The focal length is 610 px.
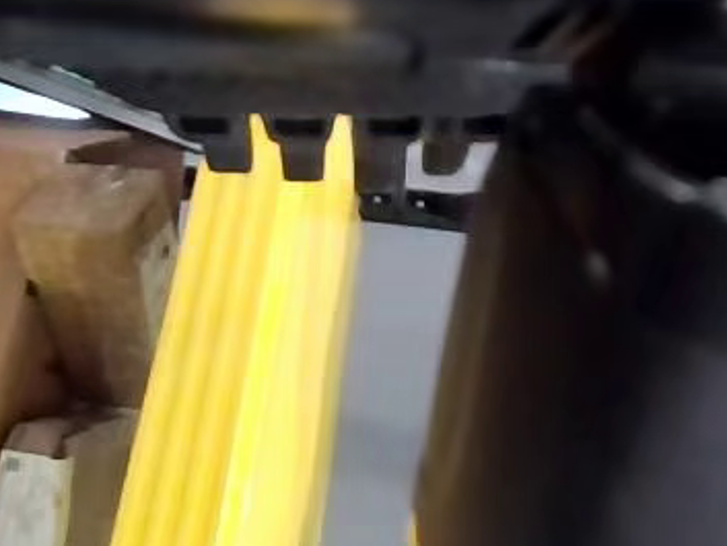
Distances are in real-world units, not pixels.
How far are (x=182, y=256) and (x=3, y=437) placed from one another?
0.307m

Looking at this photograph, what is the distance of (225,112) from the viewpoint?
0.283 ft

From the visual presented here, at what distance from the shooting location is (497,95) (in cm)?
6.4

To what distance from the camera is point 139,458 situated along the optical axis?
0.260 metres

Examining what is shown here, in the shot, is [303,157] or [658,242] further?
[303,157]

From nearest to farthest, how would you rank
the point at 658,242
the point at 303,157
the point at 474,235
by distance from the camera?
the point at 658,242, the point at 474,235, the point at 303,157

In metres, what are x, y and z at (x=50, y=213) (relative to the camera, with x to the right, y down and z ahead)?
(-0.245, -0.046, 0.466)

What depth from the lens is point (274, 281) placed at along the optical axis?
0.282 meters

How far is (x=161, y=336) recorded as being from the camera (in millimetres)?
270

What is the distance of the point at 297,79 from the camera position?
61mm

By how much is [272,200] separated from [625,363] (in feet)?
0.801

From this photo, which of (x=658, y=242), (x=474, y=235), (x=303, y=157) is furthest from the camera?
(x=303, y=157)

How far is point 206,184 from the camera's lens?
0.281 m

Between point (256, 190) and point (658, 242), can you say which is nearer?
point (658, 242)

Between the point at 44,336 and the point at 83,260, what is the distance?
3.45 inches

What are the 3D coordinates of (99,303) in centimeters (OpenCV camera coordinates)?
(-21.6, 2.6, 49.2)

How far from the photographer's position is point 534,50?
0.053m

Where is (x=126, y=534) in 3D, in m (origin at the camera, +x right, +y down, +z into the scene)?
(-0.098, 0.109, 0.255)

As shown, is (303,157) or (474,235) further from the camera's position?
(303,157)

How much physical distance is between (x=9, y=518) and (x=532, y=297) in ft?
1.704

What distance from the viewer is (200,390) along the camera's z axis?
264 mm

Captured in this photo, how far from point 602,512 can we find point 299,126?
0.080 m

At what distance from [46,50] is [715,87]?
0.188 ft
